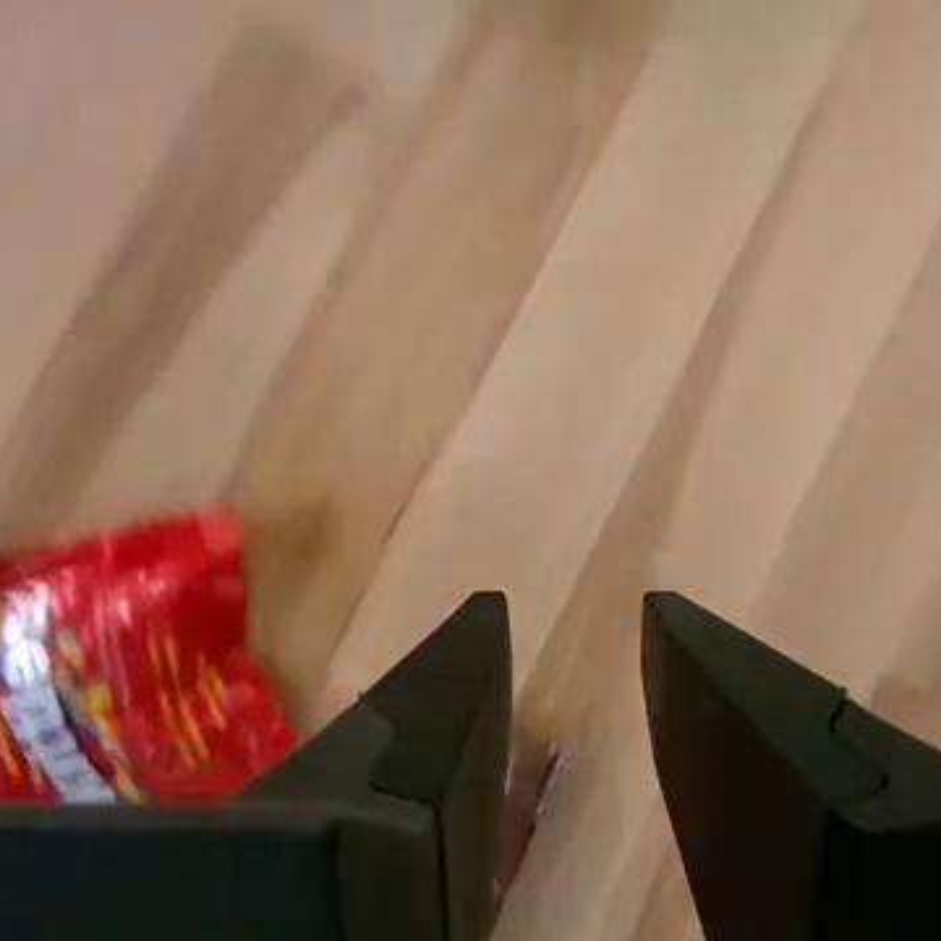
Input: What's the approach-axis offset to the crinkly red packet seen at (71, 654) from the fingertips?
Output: Approx. 5.7 centimeters
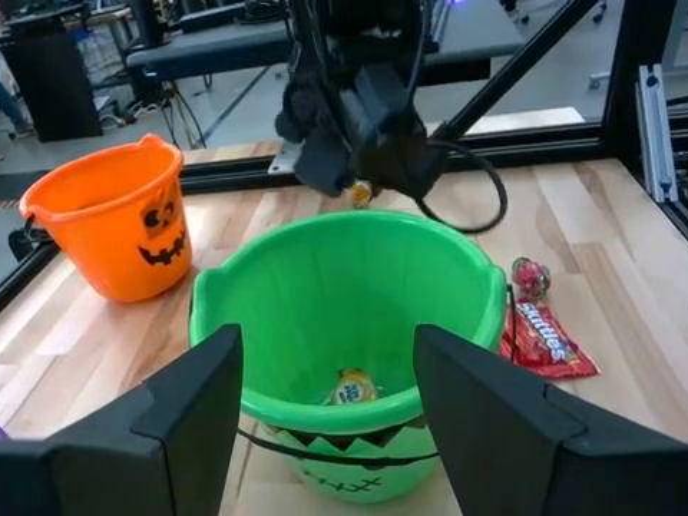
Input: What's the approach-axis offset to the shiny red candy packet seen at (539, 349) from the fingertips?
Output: Approx. 20.4 centimeters
